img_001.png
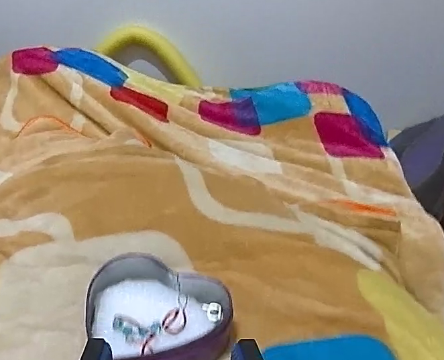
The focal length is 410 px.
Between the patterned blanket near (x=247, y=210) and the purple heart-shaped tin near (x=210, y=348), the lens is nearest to the purple heart-shaped tin.
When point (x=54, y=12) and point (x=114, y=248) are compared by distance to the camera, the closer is point (x=114, y=248).
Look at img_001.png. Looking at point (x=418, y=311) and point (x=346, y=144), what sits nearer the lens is point (x=418, y=311).
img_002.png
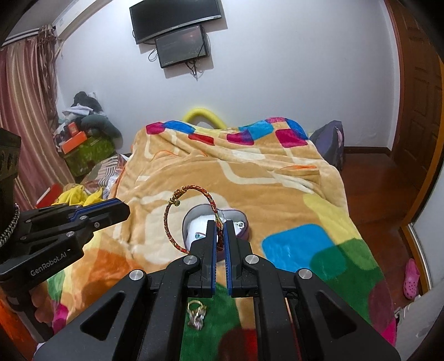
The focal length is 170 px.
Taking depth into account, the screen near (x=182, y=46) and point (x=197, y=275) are 141.5 cm apart.
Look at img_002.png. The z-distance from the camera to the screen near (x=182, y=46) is 96.1 cm.
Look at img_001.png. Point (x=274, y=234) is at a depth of 37.0 cm.
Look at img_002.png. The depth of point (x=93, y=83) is 121.1 cm.
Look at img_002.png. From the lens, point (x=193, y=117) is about 137.1 cm away.
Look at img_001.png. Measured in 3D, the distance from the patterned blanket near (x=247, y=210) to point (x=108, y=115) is 33.5 cm.
